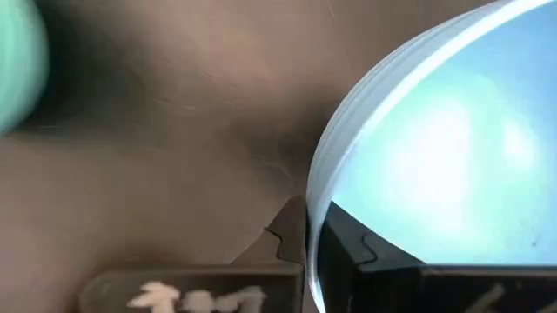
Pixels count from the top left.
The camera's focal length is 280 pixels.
Input: Along the viewing direction, how far away is point [332, 105]?
Output: Around 0.223 m
Input: Along the viewing direction, how far away is point [42, 279]?
Output: Around 0.219 m
Input: Distance, point [42, 279] to point [169, 256]?
Output: Around 0.099 m
Input: Q: distance between point [45, 273] and point [332, 105]?
Output: Around 0.262 m
